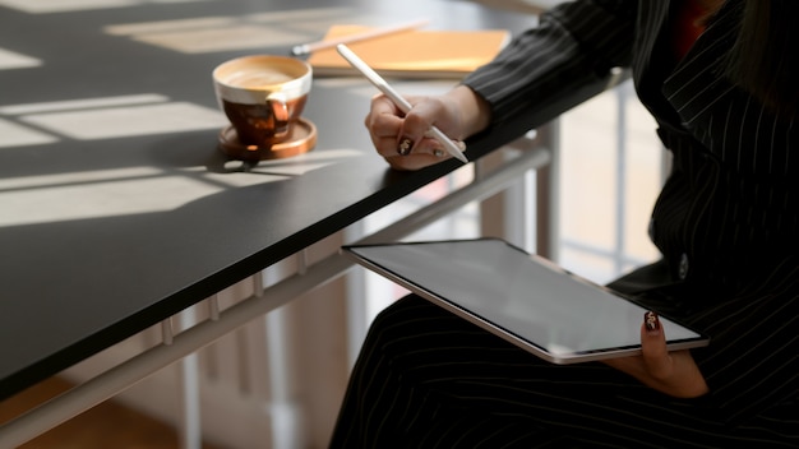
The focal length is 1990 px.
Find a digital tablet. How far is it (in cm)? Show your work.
Position in the image: (521, 297)
Opposite edges: (345, 246), (705, 343)
Span in the image = sqrt((705 - 345)^2 + (343 - 246)^2) = 373 px
Real span: about 32.5 cm
Distance = focal length * real span / span in the image = 1990 * 32.5 / 373 = 173.4 cm
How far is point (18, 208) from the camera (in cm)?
168.9
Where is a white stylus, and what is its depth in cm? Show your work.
Position in the image: (397, 98)
Opposite edges: (337, 45), (467, 161)
Span in the image = sqrt((467 - 337)^2 + (161 - 45)^2) = 174 px
Real span: about 15.6 cm
Distance = focal length * real span / span in the image = 1990 * 15.6 / 174 = 178.4 cm
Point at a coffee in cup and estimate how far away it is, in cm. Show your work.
Position in the image: (263, 96)
Opposite edges: (225, 112), (312, 75)
Span in the image = sqrt((312 - 225)^2 + (112 - 75)^2) = 95 px
Real span: about 8.5 cm
Distance = focal length * real span / span in the image = 1990 * 8.5 / 95 = 178.1 cm
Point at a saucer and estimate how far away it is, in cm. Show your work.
Position in the image: (271, 152)
Opposite edges: (220, 148), (315, 138)
Span in the image = sqrt((315 - 220)^2 + (148 - 138)^2) = 96 px
Real span: about 8.7 cm
Distance = focal length * real span / span in the image = 1990 * 8.7 / 96 = 180.3 cm
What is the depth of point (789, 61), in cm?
167.8
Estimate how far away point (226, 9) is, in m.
2.208
